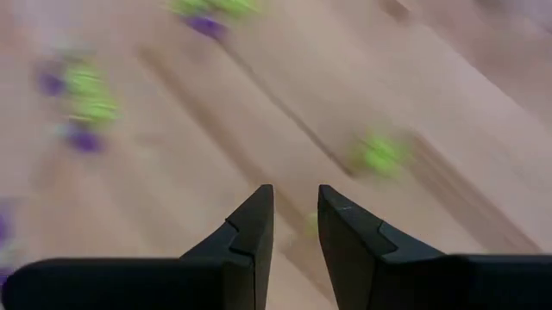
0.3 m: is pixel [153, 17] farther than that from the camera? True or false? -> False.
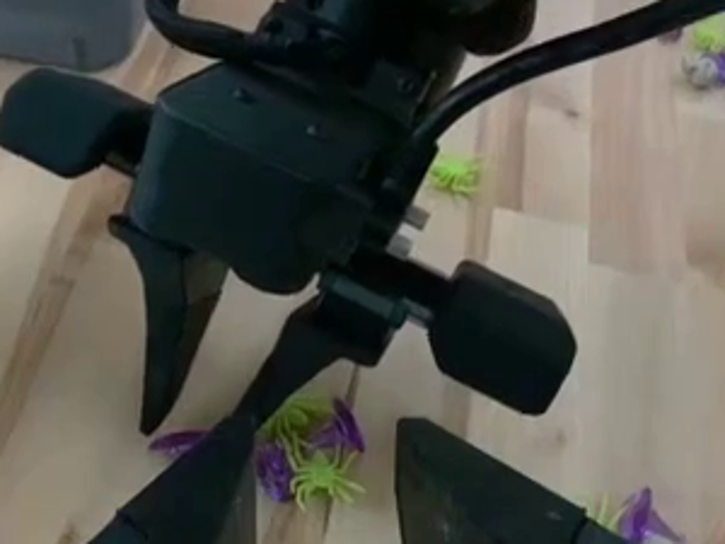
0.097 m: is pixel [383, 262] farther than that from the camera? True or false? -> True.
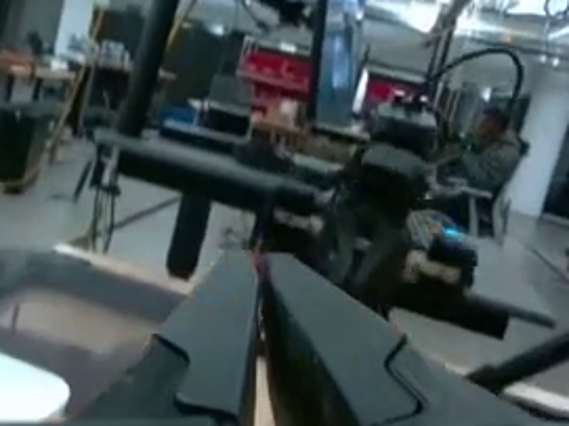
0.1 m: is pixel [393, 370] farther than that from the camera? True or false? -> False.
